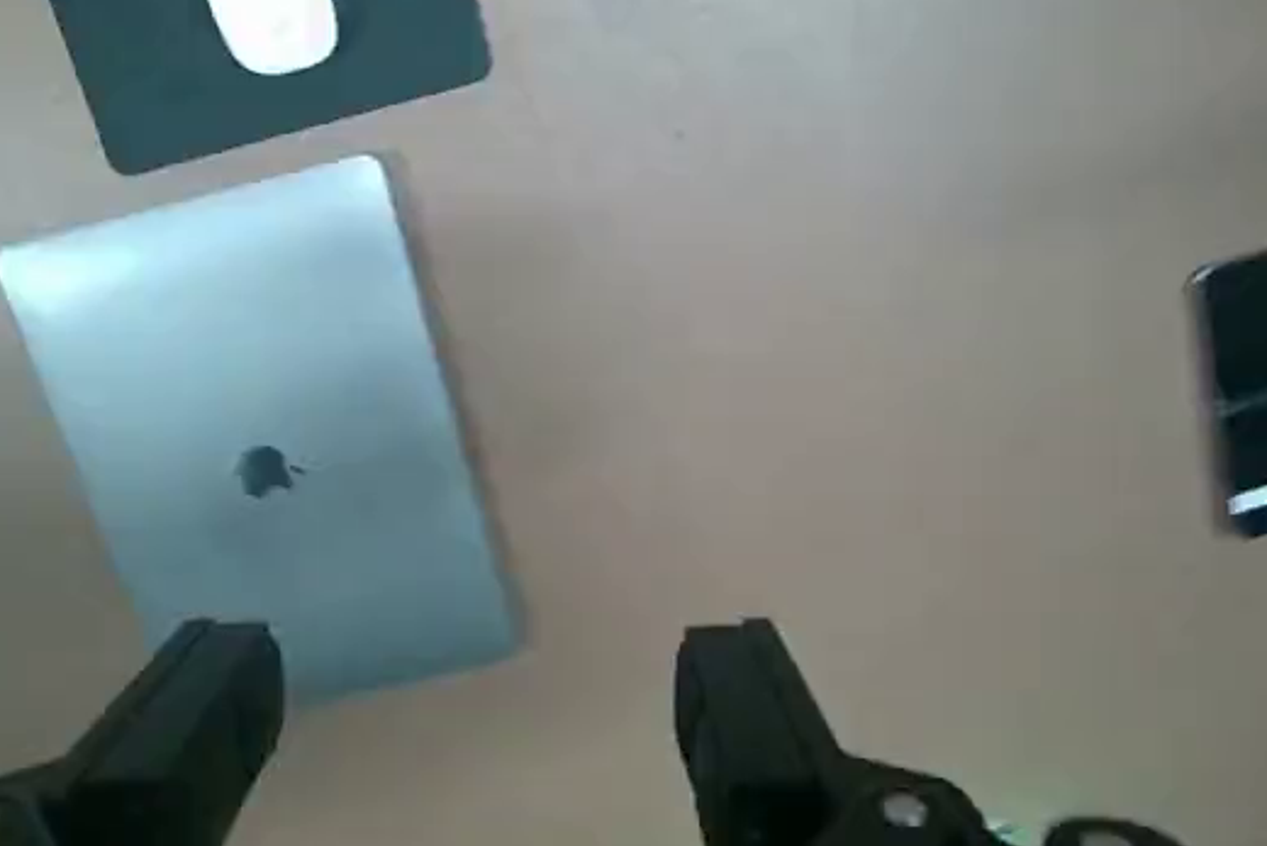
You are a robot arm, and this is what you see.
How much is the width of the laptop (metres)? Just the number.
0.217
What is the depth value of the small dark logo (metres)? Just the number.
0.535
